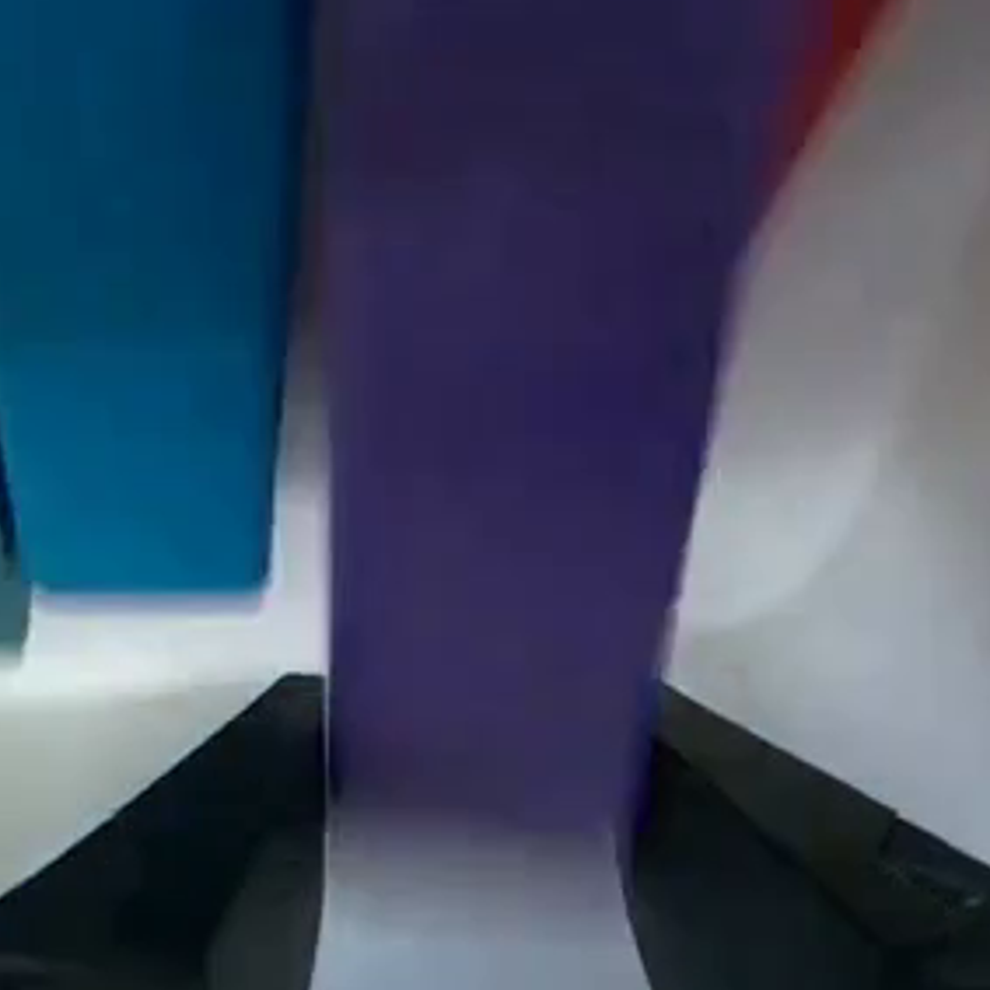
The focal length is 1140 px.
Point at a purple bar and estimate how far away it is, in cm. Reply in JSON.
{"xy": [571, 33], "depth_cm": 6.5}
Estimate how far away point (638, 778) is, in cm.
9.0
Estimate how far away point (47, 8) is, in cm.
6.8
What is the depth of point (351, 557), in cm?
8.3
